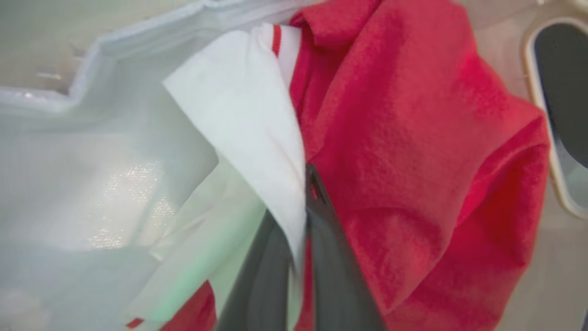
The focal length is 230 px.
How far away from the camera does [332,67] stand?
4.10 inches

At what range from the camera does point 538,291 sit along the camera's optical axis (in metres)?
0.118

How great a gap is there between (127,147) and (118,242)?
0.159ft

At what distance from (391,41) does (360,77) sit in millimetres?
19

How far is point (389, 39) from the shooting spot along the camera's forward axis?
0.301ft

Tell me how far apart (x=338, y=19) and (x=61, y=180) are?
0.142 m

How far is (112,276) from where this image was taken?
0.362 feet

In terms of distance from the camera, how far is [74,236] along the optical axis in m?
0.104

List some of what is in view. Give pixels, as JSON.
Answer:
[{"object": "clothing", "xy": [413, 161]}]

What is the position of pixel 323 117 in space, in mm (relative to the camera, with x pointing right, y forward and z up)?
(13, 97, 17)

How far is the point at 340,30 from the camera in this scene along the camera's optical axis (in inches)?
3.70

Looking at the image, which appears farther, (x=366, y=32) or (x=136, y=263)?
(x=136, y=263)

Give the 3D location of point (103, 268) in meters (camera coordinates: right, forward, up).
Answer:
(-0.098, 0.109, -0.057)

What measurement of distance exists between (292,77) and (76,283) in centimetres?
14.9

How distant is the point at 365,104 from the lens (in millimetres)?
96

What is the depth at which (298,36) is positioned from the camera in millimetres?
98
